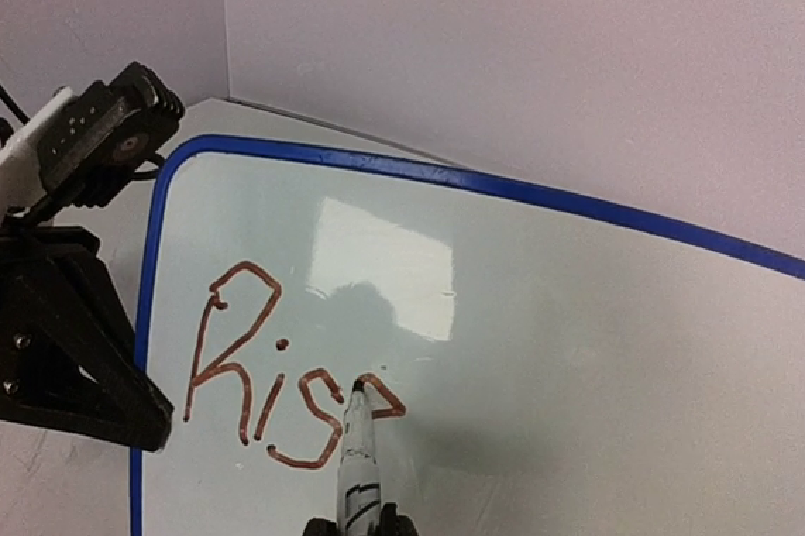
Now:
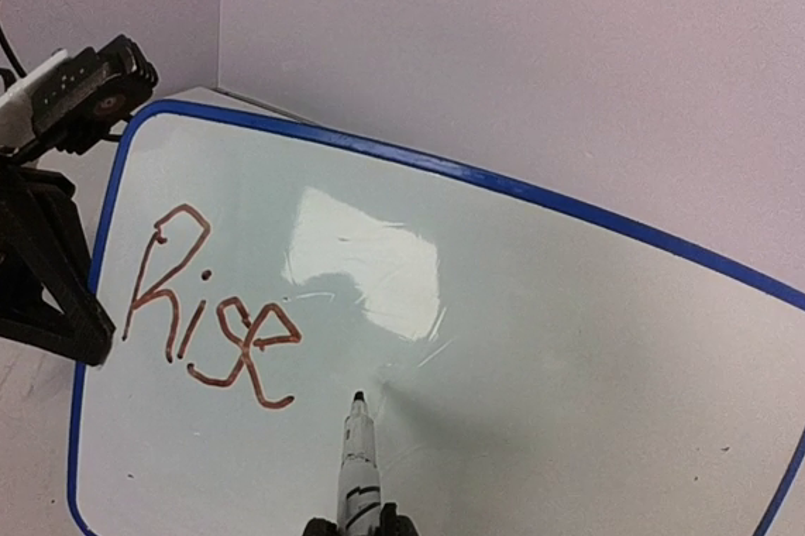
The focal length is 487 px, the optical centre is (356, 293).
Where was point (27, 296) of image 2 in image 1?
[62, 377]
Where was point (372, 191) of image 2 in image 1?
[482, 237]
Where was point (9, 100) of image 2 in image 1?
[10, 155]
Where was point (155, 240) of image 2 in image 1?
[213, 306]
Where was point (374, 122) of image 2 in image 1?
[399, 120]
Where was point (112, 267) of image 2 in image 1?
[161, 339]
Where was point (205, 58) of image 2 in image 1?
[213, 67]
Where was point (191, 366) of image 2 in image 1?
[271, 447]
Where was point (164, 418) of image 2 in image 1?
[242, 503]
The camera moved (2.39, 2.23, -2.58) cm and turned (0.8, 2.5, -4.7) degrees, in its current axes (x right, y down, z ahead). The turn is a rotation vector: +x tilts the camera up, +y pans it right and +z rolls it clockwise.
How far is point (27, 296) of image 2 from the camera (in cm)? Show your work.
In image 1: (62, 377)
Lens distortion: too large to triangulate
Estimated depth ≈ 19.1 cm
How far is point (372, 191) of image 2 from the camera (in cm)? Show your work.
In image 1: (482, 237)
Lens distortion: small
Corrected for the turn = (482, 237) rotated by (-0.8, -2.5, 4.7) degrees = (463, 254)
Parallax in x = 463 − 372 = 91 px
Pixels from centre = 463 − 356 = 107 px
Depth = (focal length × move right − pixels from centre × move ahead) ÷ parallax = (487 × 2.39 − 107 × (-2.58)) ÷ 91 = (1163.93 − (-276.06)) ÷ 91 = 1439.99 ÷ 91 = 15.8 cm
